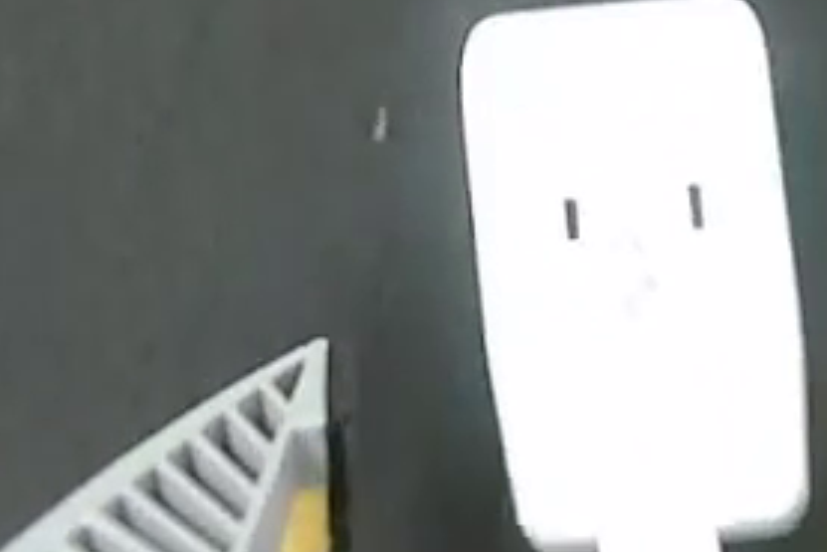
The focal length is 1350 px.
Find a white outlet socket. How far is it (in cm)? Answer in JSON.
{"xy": [634, 264], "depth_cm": 12.2}
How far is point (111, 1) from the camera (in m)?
0.145
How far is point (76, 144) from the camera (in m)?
0.143
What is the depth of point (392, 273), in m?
0.141
